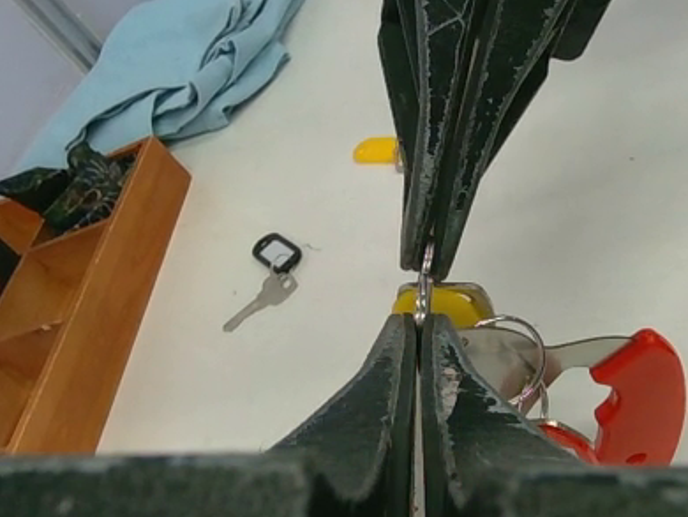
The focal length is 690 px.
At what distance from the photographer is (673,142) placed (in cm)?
33.8

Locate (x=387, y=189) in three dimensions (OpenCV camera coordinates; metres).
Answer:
(0.028, -0.044, 0.436)

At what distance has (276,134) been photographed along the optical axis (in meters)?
0.55

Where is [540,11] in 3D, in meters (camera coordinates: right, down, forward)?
(0.041, -0.052, 0.139)

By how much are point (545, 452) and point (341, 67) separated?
0.53 meters

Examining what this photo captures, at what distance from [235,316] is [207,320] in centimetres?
2.4

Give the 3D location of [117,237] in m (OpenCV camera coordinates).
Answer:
(-0.151, -0.015, 0.485)

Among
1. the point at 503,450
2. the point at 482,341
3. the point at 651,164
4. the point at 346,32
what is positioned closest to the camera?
the point at 503,450

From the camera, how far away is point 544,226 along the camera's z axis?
0.35 m

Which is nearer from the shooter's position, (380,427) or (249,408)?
(380,427)

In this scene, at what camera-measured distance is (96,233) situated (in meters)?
0.50

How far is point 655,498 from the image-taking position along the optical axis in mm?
31

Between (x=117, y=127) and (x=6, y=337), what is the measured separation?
22.1cm

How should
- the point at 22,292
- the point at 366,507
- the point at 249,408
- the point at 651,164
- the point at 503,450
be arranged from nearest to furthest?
the point at 366,507, the point at 503,450, the point at 651,164, the point at 249,408, the point at 22,292

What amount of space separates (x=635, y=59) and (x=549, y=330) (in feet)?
0.63

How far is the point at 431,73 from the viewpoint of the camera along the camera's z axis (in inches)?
5.77

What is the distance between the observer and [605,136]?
0.36 m

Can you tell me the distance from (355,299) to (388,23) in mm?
212

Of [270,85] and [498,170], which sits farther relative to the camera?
[270,85]

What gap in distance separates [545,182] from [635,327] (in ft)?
0.36

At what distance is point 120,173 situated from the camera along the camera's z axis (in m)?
0.54

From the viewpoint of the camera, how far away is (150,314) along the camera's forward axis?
48.5cm
